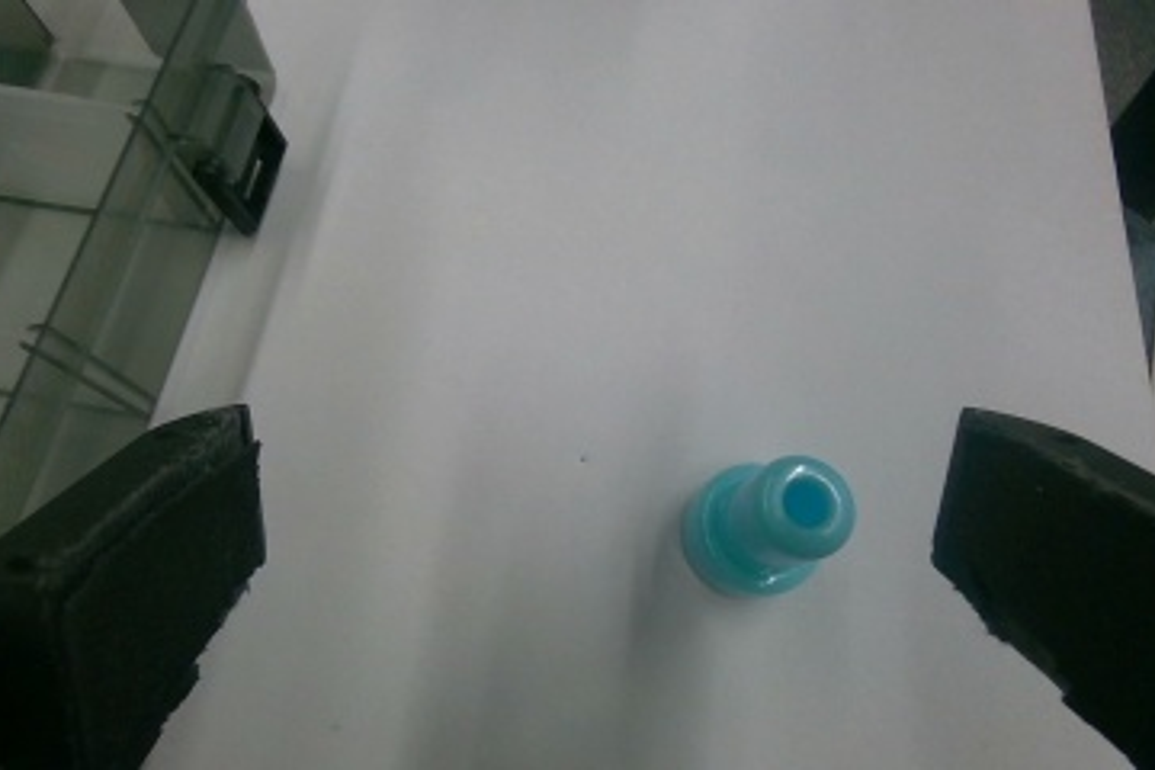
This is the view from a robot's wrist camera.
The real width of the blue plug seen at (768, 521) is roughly 2.6 centimetres.
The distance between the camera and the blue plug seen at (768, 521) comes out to 11.5 centimetres.
